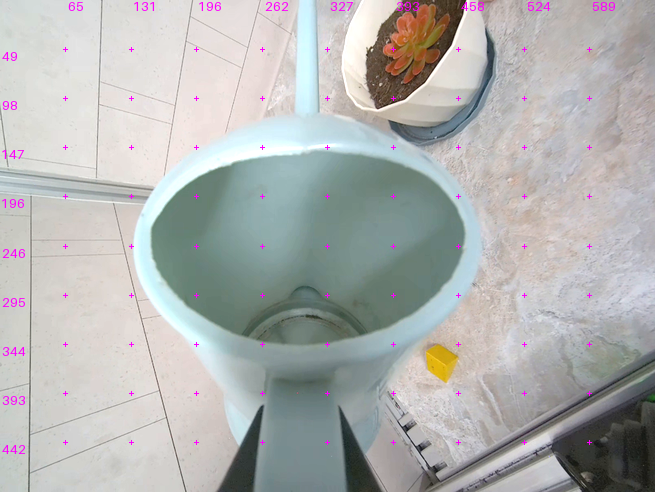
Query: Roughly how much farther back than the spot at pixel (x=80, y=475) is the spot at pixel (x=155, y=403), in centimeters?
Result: My estimate is 7.9 cm.
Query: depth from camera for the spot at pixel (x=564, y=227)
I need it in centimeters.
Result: Approximately 31.1 cm.
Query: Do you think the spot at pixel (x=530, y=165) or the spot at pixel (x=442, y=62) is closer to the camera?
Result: That's the spot at pixel (x=442, y=62).
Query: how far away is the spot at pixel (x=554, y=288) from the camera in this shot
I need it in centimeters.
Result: Somewhere near 31.4 cm.
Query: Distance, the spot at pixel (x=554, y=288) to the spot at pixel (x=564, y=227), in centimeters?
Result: About 6.0 cm.
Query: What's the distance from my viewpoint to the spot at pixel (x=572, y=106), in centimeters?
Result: The camera is 30.8 cm from the spot at pixel (x=572, y=106).
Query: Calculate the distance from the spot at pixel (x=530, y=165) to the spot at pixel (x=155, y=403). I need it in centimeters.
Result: I get 52.1 cm.
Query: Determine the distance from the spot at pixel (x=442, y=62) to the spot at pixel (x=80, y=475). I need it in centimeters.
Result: Just about 51.3 cm.
